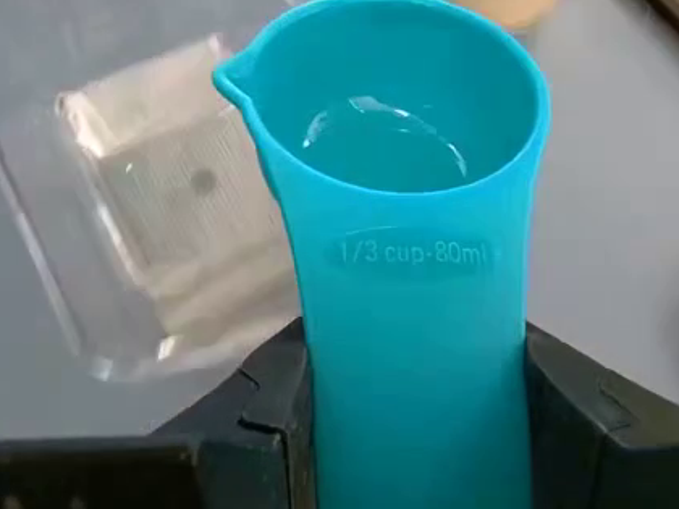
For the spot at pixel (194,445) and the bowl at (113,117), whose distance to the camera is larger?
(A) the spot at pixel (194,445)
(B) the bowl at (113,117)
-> B
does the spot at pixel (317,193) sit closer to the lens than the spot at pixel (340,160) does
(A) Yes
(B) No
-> A
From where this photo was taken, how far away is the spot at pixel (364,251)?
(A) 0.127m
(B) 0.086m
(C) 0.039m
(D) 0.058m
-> B
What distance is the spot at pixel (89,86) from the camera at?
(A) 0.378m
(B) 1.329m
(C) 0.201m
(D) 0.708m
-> A
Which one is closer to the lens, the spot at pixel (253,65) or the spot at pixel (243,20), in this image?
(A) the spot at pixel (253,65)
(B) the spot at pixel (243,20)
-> A
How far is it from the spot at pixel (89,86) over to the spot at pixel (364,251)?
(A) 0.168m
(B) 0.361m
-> B
